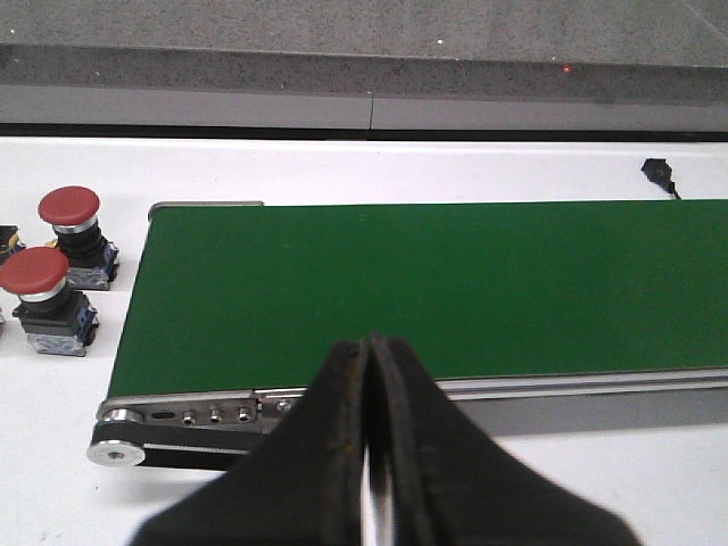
Please determine how far apart the point at (532, 334) and the green conveyor belt at (432, 284) are. Tell me briefly.
Answer: Just about 69 millimetres.
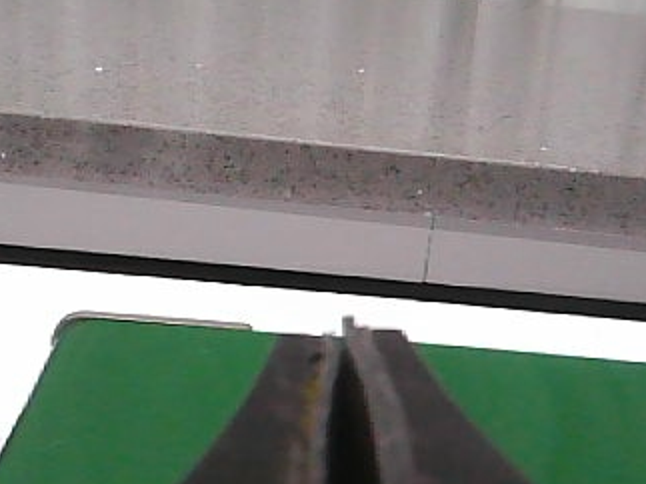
Please determine how far apart the point at (99, 295) and the point at (625, 1) are. Tell me briefly.
Answer: Just about 755 millimetres.
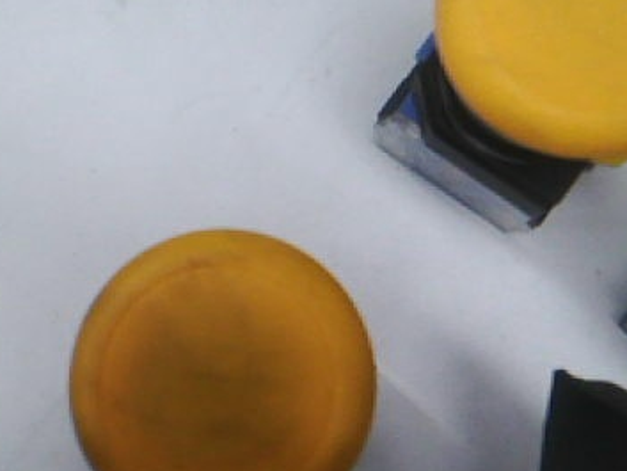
Please determine how far apart the white bench at (135, 50) and the yellow button at (224, 381) are. Tell me briefly.
Answer: Just about 105 millimetres.
